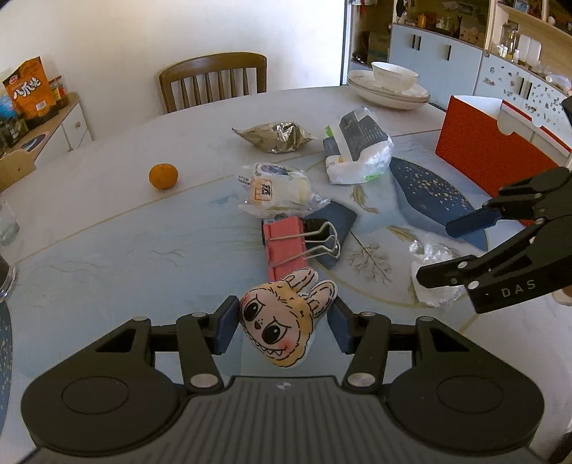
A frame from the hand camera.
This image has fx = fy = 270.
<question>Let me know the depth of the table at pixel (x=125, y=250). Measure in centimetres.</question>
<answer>Roughly 24.8 centimetres</answer>
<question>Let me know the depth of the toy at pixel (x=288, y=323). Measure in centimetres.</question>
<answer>Roughly 12.7 centimetres</answer>
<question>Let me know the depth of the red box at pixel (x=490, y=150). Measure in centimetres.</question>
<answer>Roughly 28.3 centimetres</answer>
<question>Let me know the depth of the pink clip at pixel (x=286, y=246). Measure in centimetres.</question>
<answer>Roughly 21.5 centimetres</answer>
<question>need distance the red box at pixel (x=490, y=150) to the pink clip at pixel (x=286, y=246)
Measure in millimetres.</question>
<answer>Roughly 331 millimetres</answer>
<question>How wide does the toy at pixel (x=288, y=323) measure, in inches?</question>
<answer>Roughly 1.7 inches</answer>
